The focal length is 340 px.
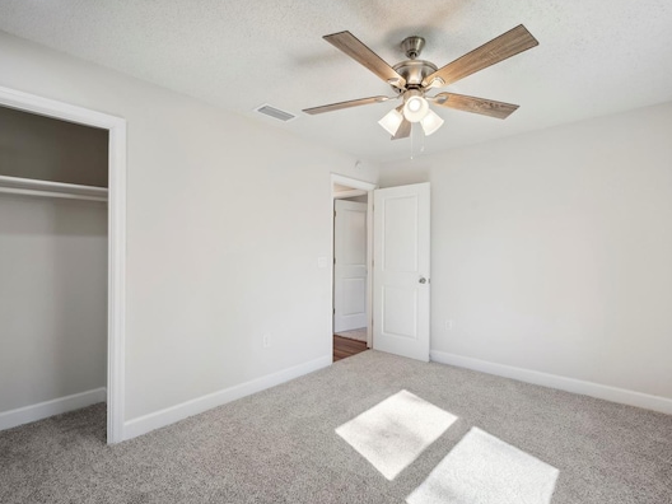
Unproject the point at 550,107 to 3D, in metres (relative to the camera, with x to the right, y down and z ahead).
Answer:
(1.75, -1.17, 2.72)

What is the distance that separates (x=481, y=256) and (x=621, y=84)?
5.99 ft

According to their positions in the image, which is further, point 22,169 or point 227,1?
point 22,169

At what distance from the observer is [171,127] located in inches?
102

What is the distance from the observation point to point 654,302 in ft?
8.64

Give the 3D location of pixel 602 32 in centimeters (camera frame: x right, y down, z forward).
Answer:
(143, -118, 179)

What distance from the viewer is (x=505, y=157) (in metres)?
3.45

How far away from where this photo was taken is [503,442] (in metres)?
2.22

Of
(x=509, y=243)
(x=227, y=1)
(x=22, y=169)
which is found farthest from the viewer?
(x=509, y=243)

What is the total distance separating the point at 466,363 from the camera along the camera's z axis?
3700 millimetres

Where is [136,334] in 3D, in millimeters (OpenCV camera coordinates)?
(-1370, 570, 2404)

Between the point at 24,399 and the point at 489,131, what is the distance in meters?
4.47

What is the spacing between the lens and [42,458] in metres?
2.12

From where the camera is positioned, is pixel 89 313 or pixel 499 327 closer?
pixel 89 313

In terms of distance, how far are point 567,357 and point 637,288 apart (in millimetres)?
829

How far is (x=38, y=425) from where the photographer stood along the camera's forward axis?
253cm

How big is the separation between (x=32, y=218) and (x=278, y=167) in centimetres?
192

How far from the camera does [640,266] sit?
8.82 ft

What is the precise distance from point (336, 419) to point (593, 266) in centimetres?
256

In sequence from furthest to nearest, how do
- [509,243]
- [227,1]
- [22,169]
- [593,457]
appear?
1. [509,243]
2. [22,169]
3. [593,457]
4. [227,1]

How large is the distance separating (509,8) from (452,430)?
256cm

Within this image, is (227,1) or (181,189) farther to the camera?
(181,189)

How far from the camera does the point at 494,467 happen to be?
196cm
